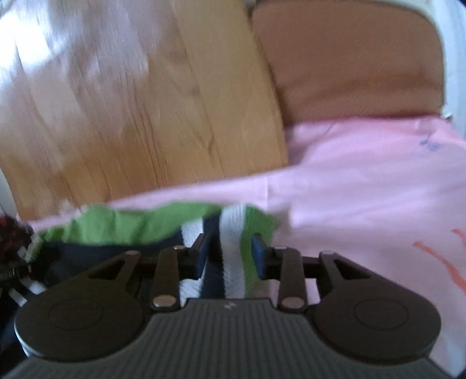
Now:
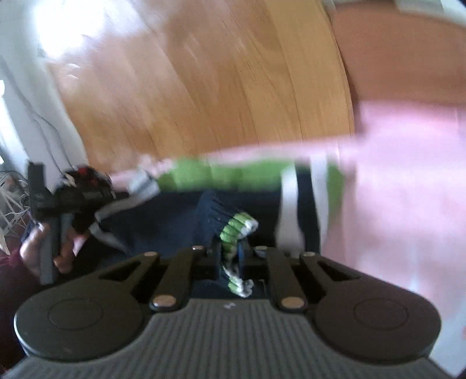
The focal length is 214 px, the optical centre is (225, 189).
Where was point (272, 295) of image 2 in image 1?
on the gripper
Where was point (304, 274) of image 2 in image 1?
on the gripper
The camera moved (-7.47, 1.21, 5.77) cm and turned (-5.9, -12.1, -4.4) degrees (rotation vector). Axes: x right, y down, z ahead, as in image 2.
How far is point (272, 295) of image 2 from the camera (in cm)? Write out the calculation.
In image 1: it moves with the camera, so can't triangulate
Depth ≈ 6.1 cm
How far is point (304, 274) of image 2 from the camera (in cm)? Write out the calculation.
In image 1: it moves with the camera, so can't triangulate
Depth ≈ 7.5 cm
